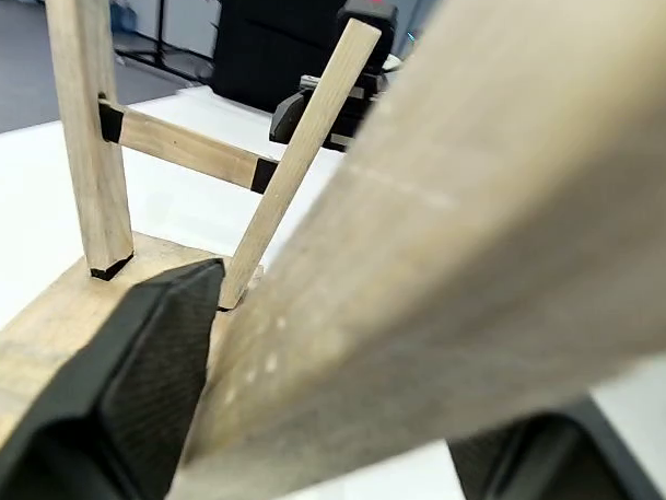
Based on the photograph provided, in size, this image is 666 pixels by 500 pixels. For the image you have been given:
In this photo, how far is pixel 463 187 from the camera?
46 mm

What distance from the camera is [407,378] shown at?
0.170 feet

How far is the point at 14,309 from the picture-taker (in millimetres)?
231

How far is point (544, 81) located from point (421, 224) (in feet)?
0.074

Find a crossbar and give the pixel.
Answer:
(184, 148)

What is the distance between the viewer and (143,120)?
0.222 meters

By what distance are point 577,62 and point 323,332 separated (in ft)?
0.169

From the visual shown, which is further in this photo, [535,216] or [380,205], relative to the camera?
[380,205]

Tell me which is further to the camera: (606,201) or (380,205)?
(380,205)

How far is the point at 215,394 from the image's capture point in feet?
0.260

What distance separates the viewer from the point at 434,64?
0.208 ft

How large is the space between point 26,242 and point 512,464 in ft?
1.232

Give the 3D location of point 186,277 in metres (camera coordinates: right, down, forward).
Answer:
(-0.033, 0.006, 0.075)

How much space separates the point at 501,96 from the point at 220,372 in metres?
0.082

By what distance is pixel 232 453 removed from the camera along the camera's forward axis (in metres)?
0.070

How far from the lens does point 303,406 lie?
0.195ft

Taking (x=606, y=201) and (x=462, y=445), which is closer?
(x=606, y=201)

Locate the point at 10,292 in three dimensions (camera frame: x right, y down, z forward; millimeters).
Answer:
(-234, 31, 241)
